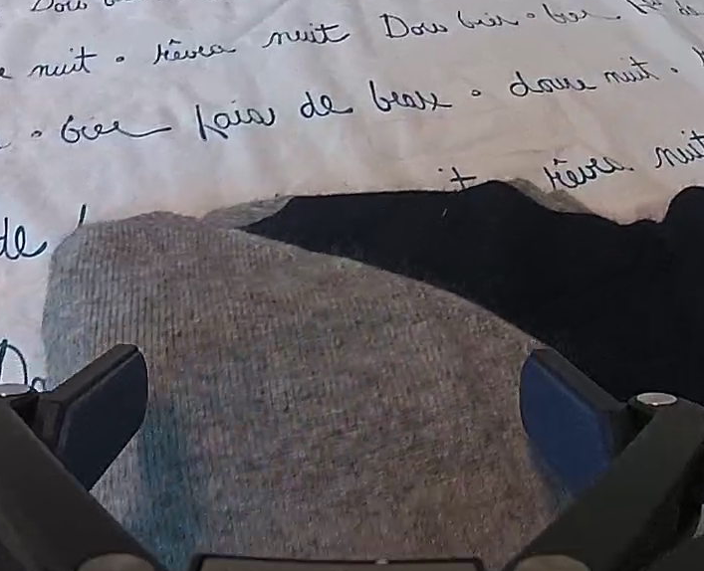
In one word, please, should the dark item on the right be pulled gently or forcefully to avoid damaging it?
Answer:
Gently
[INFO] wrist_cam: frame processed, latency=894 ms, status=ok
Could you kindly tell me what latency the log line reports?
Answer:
894 ms
How far back from the point at (269, 383) is the bed cover at (247, 76) along the optical axis? Roughly is fine.
Answer:
18 centimetres
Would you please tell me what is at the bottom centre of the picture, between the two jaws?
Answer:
A grey ribbed knit item
Compute the depth of the point at (647, 38) in camera coordinates. Roughly is fine.
Answer:
40 centimetres
Next, the distance between the point at (494, 96) and the bed cover at (247, 76). Roughly is fine.
Answer:
12 centimetres
Guess how far the small grey knit garment at (307, 364) is from the lens. Roughly is fine.
Answer:
18 centimetres
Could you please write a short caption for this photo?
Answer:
A gripper reaches towards grey and dark fabric items lying on a pale sheet covered in French handwriting.
